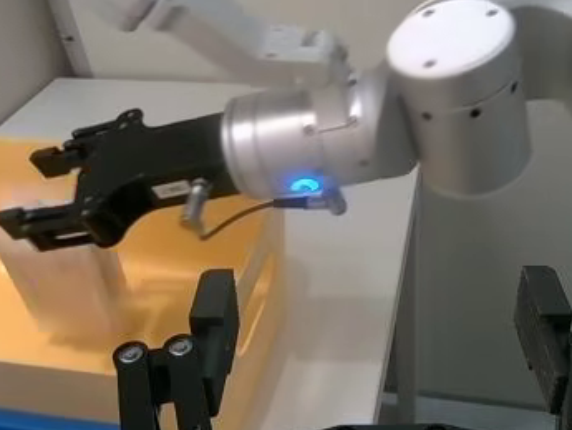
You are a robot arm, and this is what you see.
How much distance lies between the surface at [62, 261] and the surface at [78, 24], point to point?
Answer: 50.0 centimeters.
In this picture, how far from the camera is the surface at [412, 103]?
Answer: 28.6 centimeters.
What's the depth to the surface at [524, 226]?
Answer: 85.7 centimeters.
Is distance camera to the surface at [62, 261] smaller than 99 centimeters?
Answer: Yes.
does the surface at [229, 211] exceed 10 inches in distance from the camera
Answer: Yes.
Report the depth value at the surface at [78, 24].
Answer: 83.7 centimeters.
